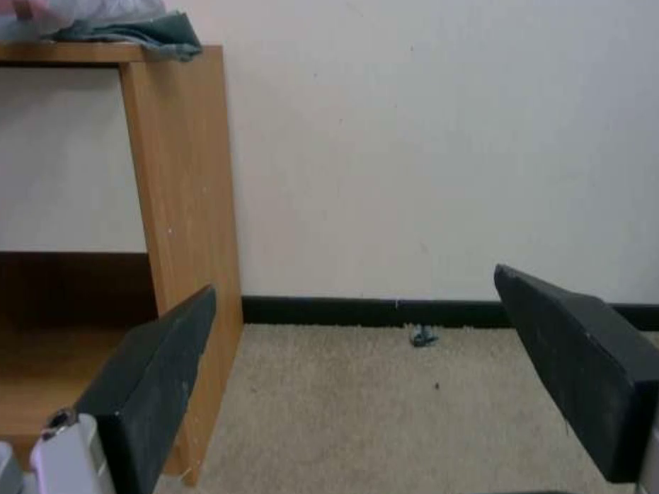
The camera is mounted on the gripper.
- Report the depth value at the table near (184,185).
(A) 74 cm (B) 120 cm (C) 46 cm
- C
- Report the depth value at the bag near (131,27).
(A) 22 cm (B) 54 cm (C) 34 cm
- C
- Report the depth value at the point at (56,145).
(A) 14 cm (B) 35 cm (C) 22 cm
- B
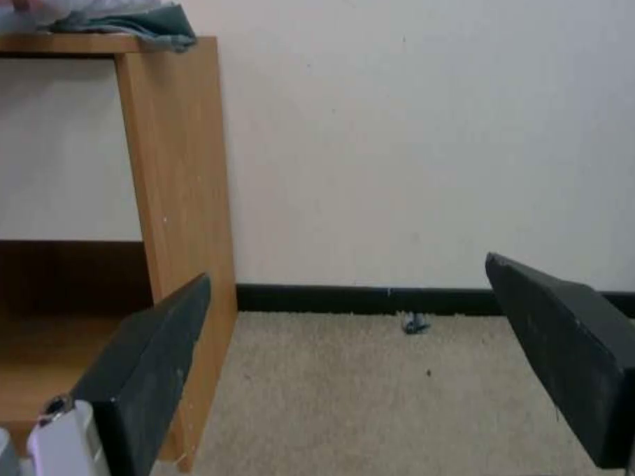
- Report the depth value at the point at (133,103).
(A) 35 cm (B) 54 cm
- A
- Report the depth value at the point at (177,56).
(A) 45 cm (B) 31 cm (C) 67 cm
- A
- Report the depth value at the point at (614,271).
(A) 181 cm (B) 280 cm (C) 117 cm (D) 76 cm
- D
